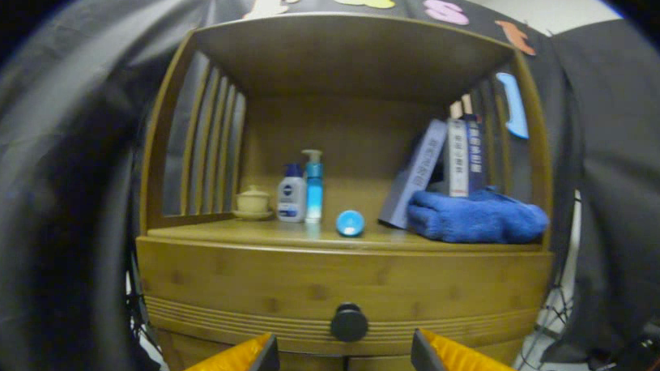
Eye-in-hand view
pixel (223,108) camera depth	519 mm
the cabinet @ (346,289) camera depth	250 mm
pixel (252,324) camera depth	248 mm
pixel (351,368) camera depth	236 mm
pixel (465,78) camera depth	478 mm
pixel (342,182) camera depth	641 mm
